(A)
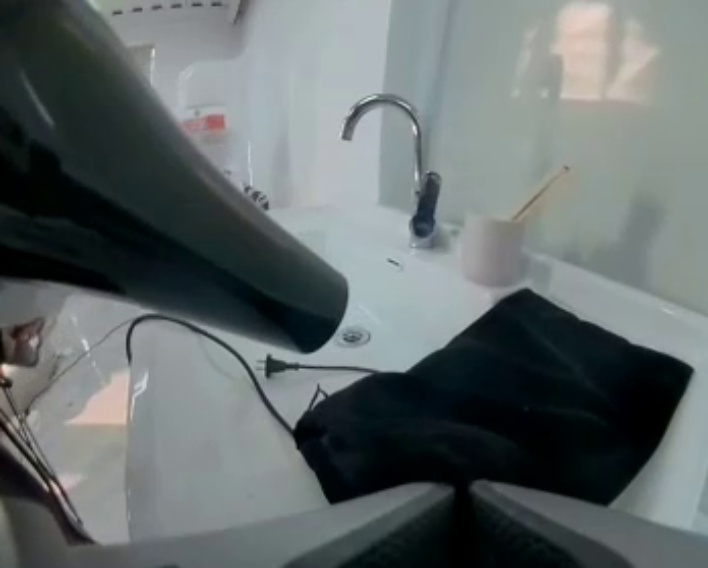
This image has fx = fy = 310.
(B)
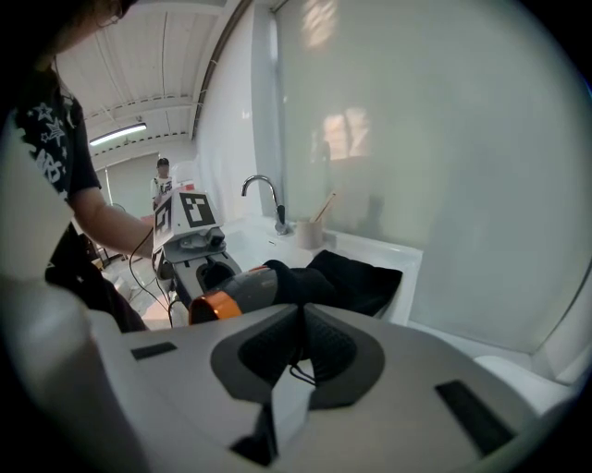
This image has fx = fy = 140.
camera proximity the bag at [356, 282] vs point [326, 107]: the bag at [356, 282]
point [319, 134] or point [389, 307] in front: point [389, 307]
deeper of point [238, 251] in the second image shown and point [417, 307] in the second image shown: point [238, 251] in the second image shown
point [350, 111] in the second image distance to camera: 0.409 m
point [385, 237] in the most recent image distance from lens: 0.476 m
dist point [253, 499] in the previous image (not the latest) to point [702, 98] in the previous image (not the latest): 0.755 m
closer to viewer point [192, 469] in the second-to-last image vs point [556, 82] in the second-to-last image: point [192, 469] in the second-to-last image
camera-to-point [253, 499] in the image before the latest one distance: 0.275 m
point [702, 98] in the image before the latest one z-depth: 0.222 m
